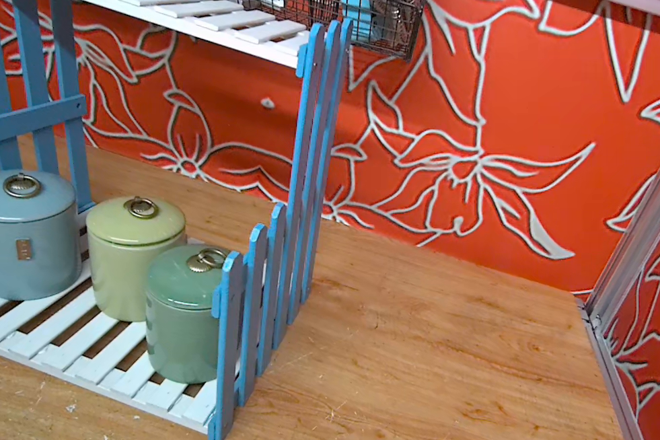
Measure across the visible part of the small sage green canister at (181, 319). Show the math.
True span ≈ 10.9 cm
Edge pixels: (176, 381), (188, 245)
Apparent span = √((188 − 176)² + (381 − 245)²) = 137 px
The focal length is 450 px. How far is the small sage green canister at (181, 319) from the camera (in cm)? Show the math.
Depth = focal length × true span ÷ apparent span = 450 × 10.9 ÷ 137 = 35.8 cm
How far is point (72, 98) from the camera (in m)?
0.481
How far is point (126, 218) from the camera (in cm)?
39.7
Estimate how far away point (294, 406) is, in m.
0.419
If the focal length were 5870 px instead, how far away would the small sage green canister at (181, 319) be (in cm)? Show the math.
Depth = focal length × true span ÷ apparent span = 5870 × 10.9 ÷ 137 = 467.0 cm
